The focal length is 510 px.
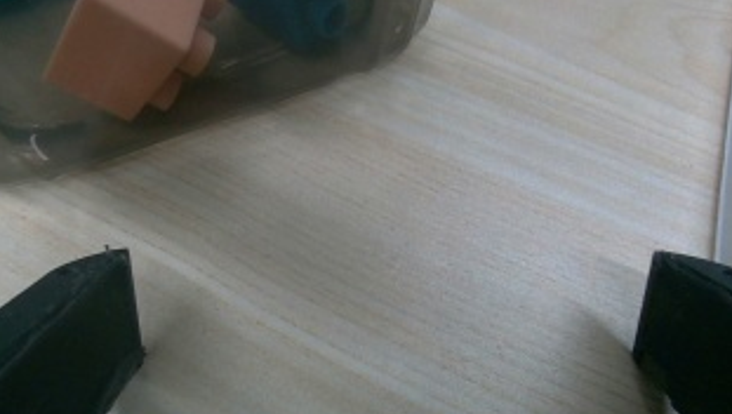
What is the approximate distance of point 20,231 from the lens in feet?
0.351

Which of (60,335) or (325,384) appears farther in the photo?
(325,384)

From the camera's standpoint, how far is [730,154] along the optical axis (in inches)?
4.77

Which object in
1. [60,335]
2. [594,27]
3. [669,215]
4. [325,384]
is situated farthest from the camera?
[594,27]

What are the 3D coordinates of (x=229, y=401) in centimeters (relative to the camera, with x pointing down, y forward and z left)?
(3.6, 9.2, 2.5)

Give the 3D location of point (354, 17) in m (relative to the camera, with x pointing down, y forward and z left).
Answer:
(-0.050, 0.138, 0.003)

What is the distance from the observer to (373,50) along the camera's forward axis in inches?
5.28

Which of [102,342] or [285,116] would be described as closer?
[102,342]

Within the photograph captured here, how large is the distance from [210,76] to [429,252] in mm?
71

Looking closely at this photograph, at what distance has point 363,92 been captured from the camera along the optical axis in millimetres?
129

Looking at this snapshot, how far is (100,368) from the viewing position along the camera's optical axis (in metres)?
0.068

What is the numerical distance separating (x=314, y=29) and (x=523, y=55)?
5.5 centimetres

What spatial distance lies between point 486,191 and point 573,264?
0.078 feet

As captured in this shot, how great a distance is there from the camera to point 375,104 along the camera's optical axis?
12.8cm

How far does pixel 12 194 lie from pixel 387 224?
0.277ft

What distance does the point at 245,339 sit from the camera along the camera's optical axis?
0.097 meters

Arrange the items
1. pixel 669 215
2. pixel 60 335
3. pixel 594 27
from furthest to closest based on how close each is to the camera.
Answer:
pixel 594 27
pixel 669 215
pixel 60 335

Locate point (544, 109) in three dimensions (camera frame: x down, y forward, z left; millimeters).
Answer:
(-24, 128, -44)

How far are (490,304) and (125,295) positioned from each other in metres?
0.068

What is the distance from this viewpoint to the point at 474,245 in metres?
0.109

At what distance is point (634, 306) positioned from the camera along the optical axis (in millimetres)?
104

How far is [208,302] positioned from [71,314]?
40 mm
